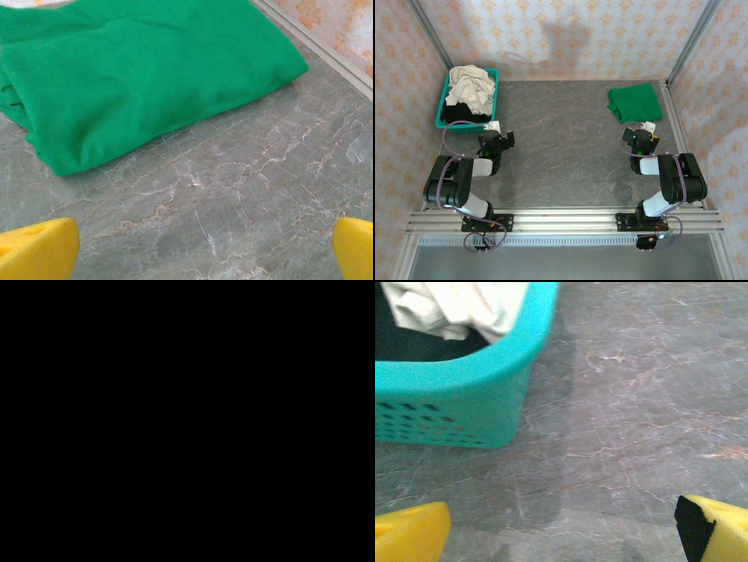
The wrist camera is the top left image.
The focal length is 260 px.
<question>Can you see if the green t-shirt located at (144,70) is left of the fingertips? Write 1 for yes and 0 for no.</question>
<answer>1</answer>
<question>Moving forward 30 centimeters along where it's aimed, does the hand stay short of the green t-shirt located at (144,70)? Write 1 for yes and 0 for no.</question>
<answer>0</answer>
